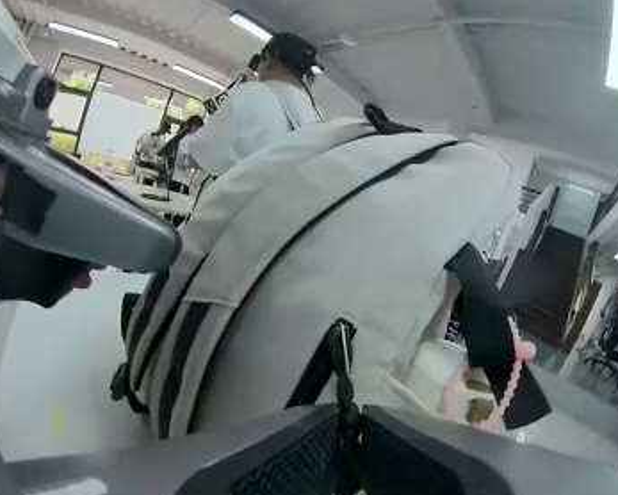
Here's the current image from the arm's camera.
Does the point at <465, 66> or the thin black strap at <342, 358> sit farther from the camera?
The point at <465, 66>
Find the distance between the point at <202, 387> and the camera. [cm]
15.6 centimetres
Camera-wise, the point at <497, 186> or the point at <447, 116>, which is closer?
The point at <497, 186>
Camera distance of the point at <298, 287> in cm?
14.9 centimetres
